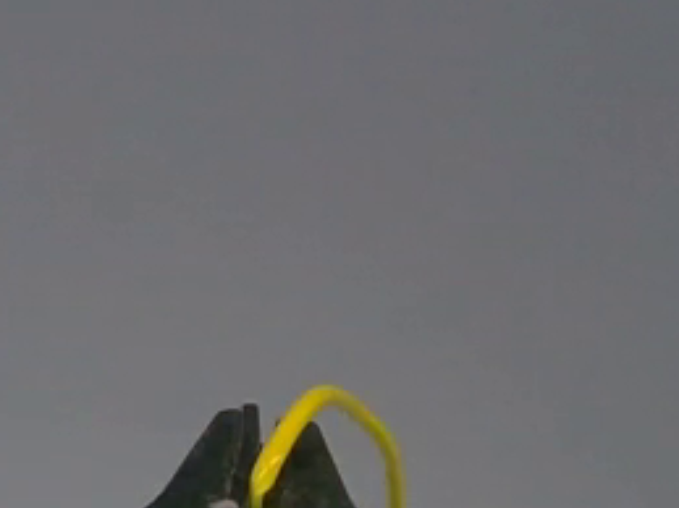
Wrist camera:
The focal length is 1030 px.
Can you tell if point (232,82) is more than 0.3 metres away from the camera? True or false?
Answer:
true
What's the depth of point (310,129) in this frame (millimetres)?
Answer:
about 493 millimetres
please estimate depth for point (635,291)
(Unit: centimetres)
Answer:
about 58.9 centimetres
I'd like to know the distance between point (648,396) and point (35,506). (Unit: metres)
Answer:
about 0.383 metres
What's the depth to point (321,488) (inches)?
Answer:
about 4.3 inches
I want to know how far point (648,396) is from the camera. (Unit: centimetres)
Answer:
about 64.0 centimetres
